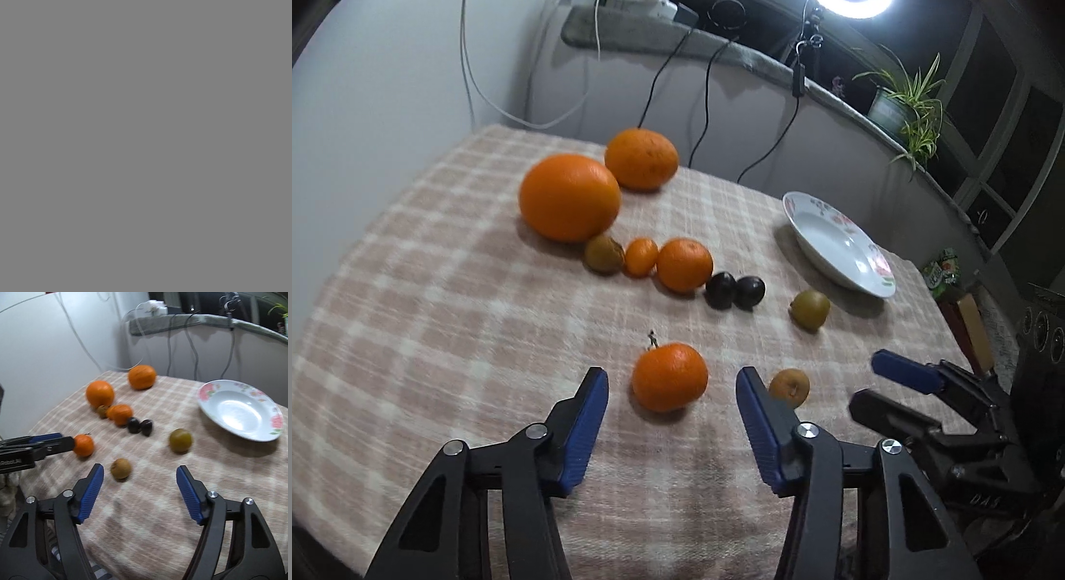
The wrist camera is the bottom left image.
- the yellow-green fruit at (180, 439) measured width: 0.033 metres
